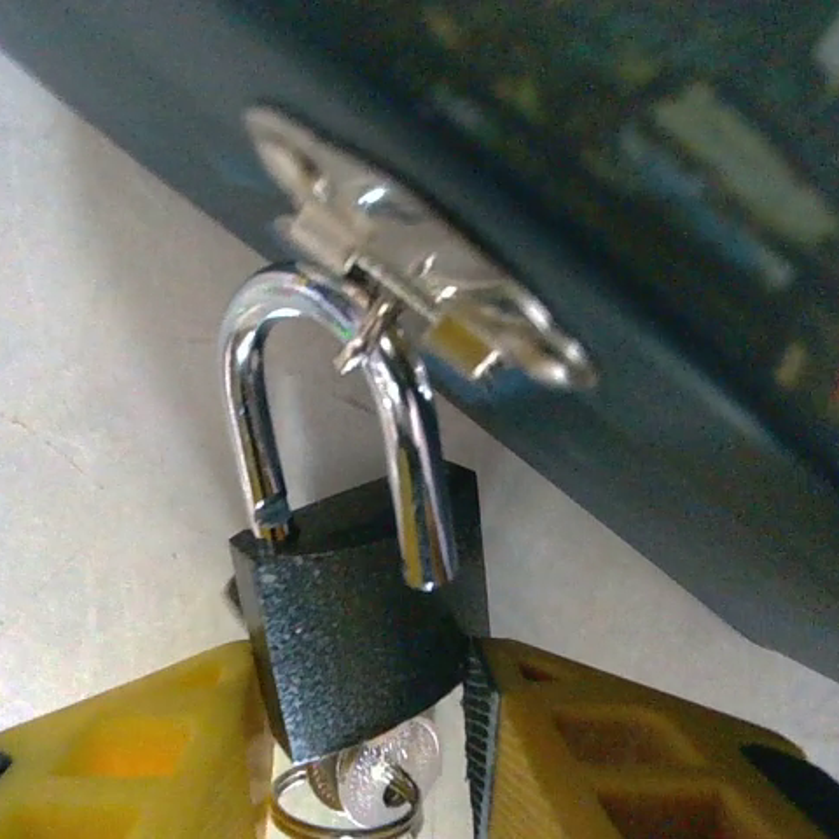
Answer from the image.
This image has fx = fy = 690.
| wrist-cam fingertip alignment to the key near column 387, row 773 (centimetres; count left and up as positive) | [-0.2, -0.8] |
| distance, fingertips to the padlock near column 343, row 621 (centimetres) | 1.9 |
